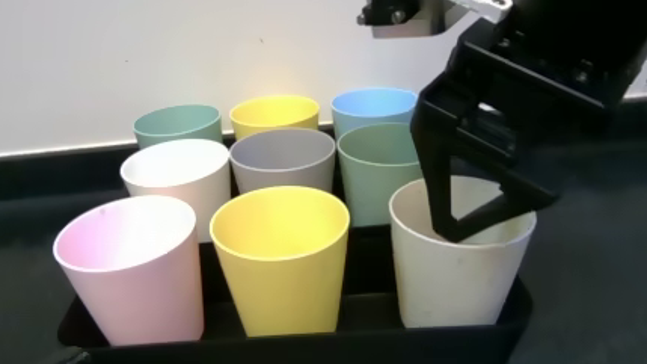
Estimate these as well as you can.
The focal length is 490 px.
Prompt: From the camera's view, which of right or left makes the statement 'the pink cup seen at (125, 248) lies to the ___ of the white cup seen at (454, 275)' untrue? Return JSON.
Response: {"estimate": "right"}

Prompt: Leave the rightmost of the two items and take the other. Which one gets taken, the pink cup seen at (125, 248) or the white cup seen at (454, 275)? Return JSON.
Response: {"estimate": "the pink cup"}

